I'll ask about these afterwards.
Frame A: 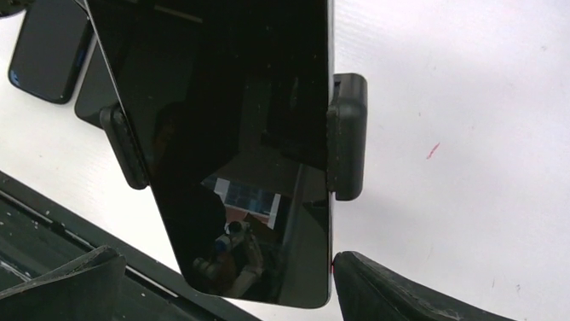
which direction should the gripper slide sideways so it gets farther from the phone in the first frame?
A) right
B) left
A) right
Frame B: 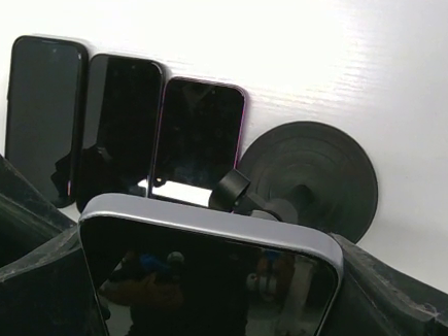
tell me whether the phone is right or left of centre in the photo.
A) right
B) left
B) left
